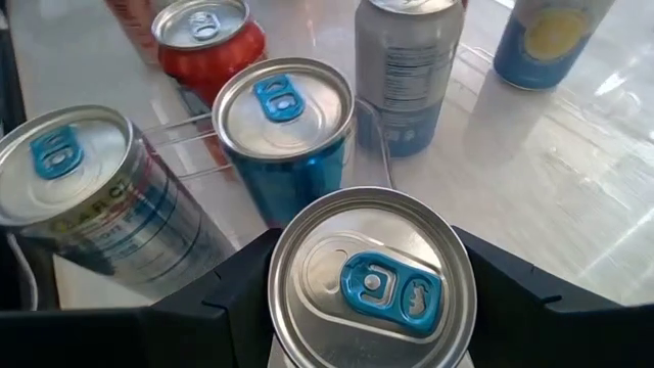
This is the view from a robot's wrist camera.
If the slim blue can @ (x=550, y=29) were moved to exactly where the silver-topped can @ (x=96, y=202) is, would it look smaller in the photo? No.
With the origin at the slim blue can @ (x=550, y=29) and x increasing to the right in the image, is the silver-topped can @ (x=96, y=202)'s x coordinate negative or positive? Negative.
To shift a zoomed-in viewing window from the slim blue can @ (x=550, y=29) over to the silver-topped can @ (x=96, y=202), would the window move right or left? Left.
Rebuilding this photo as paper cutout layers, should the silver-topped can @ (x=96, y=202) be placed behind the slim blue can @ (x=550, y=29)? No.
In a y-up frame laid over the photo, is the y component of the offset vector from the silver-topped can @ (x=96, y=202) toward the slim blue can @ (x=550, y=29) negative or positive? Positive.
